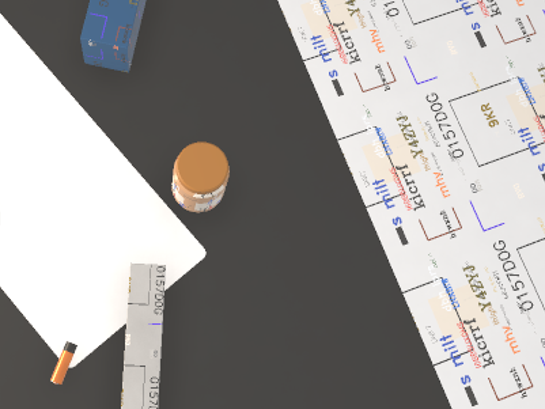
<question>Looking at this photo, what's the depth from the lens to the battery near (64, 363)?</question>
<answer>around 40.0 in</answer>
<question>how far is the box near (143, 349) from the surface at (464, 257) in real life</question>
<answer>around 38.2 in</answer>
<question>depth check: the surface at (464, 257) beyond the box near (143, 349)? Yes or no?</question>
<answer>yes</answer>
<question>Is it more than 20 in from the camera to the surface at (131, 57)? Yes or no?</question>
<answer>yes</answer>
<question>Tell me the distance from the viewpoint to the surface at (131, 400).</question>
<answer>around 39.1 in</answer>
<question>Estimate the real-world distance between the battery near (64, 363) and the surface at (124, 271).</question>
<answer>around 5.3 in</answer>
